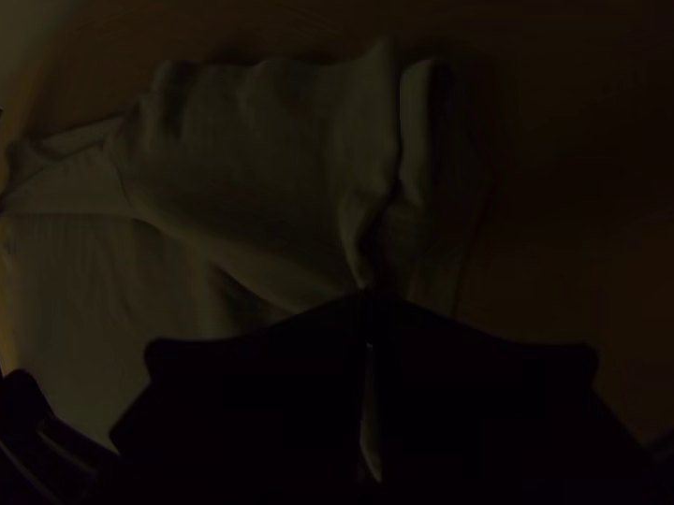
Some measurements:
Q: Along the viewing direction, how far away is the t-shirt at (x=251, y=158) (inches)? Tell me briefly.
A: The z-distance from the camera to the t-shirt at (x=251, y=158) is 5.4 in.
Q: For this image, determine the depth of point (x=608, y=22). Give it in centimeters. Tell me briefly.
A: The camera is separated from point (x=608, y=22) by 11.2 cm.
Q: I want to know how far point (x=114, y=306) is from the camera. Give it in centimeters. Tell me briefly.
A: Point (x=114, y=306) has a depth from the camera of 21.1 cm.
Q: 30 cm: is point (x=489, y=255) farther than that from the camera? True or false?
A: false
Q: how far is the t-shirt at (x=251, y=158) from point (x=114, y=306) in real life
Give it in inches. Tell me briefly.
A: The t-shirt at (x=251, y=158) lies at a distance from point (x=114, y=306) of about 7.1 in.
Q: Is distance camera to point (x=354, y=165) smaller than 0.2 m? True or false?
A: true
